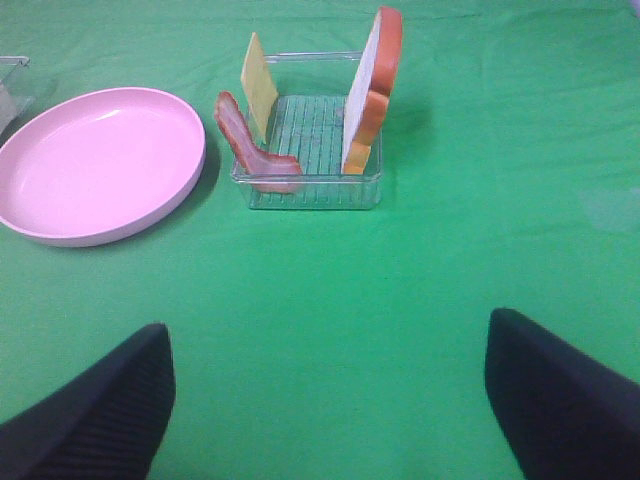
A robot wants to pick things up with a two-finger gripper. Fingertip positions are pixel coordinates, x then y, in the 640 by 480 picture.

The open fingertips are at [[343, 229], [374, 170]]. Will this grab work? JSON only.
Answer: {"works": false, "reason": "off_balance"}

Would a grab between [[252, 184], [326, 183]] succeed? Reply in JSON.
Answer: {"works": false, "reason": "finger_hits_object"}

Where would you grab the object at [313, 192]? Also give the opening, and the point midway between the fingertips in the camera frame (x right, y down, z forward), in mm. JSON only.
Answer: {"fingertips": [[289, 211], [312, 162]], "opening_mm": 64, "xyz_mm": [-18, -34, 469]}

